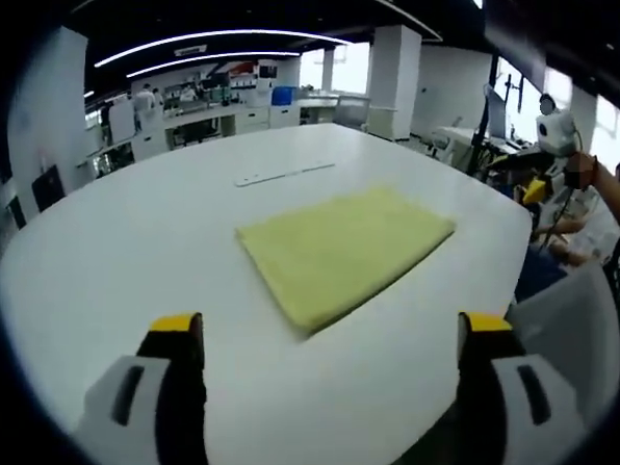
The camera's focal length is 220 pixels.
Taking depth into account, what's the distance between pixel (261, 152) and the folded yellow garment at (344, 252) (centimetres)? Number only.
56.0
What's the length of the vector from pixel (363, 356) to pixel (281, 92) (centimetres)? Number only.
287.2
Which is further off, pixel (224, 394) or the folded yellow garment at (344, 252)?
folded yellow garment at (344, 252)
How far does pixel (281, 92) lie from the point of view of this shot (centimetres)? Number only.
232.8
